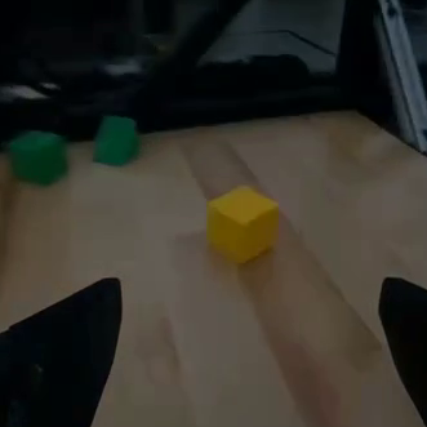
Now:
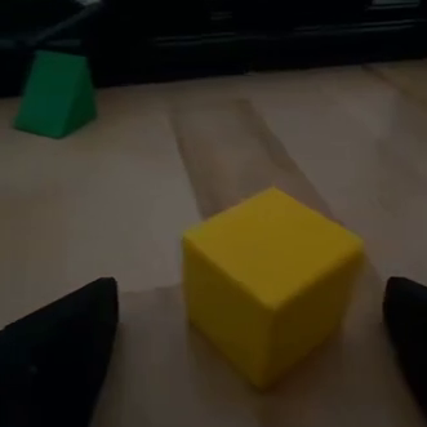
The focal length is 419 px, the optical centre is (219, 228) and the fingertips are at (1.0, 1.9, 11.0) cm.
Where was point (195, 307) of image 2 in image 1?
[212, 235]
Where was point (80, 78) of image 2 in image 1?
[131, 130]
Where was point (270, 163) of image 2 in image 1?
[241, 176]
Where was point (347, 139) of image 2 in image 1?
[286, 163]
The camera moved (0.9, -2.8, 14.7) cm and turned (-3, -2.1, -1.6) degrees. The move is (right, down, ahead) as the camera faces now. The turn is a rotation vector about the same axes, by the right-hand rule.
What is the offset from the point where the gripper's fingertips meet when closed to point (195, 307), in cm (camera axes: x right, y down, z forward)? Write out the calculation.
Same point in image 1: (212, 235)
Lens distortion: small
Without the rotation = (212, 235) rotated by (3, 2.1, 1.6) degrees = (227, 213)
Shift in y = 213 - 307 = -94 px
Pixels from centre = 213 - 228 = -15 px
Depth = (focal length * move down - pixels from centre * move ahead) / shift = (419 * (-2.8) - (-15) * 14.7) / (-94) = (-1173.2 - (-220.5)) / (-94) = -952.7 / (-94) = 10.1 cm
Right of the camera = (x - centre x) * depth / focal length = (195 - 219) * 10.1 / 419 = -0.6 cm
Down from the camera = (y - centre y) * depth / focal length = (307 - 228) * 10.1 / 419 = 1.9 cm
Offset = (right, down, depth) - fingertips = (-0.6, 1.9, 10.1) - (1.0, 1.9, 11.0) = (-1.6, 0.0, -0.9) cm
Between the fingers? yes
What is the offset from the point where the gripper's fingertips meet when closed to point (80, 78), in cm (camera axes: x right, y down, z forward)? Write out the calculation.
Same point in image 1: (131, 130)
Lens distortion: small
Without the rotation = (131, 130) rotated by (3, 2.1, 1.6) degrees = (149, 105)
Shift in x = 149 - 80 = 69 px
Pixels from centre = 149 - 219 = -70 px
Depth = (focal length * move right - pixels from centre * move ahead) / shift = (419 * 0.9 - (-70) * 14.7) / 69 = (377.1 - (-1029)) / 69 = 1406.1 / 69 = 20.4 cm
Right of the camera = (x - centre x) * depth / focal length = (80 - 219) * 20.4 / 419 = -6.8 cm
Down from the camera = (y - centre y) * depth / focal length = (78 - 228) * 20.4 / 419 = -7.3 cm
Offset = (right, down, depth) - fingertips = (-6.8, -7.3, 20.4) - (1.0, 1.9, 11.0) = (-7.8, -9.2, 9.4) cm
Between the fingers? no
